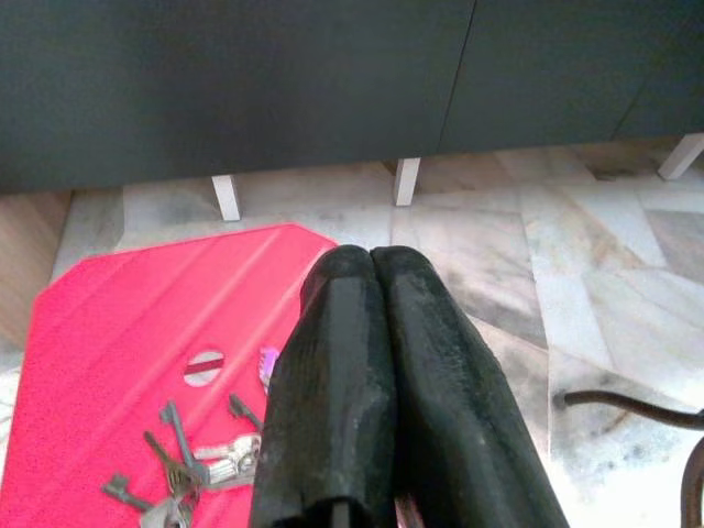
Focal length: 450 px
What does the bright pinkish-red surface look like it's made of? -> Plastic, by the look of it
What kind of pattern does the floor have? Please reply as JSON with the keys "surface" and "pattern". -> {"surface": "floor", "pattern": "irregular marble-like pieces in white, grey and brownish tones"}
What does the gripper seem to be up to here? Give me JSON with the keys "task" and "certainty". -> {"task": "possibly reaching toward or picking up the bunch of keys on the red surface", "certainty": "low"}
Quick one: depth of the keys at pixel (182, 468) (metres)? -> By my estimate, the keys at pixel (182, 468) are 0.291 m from the camera.
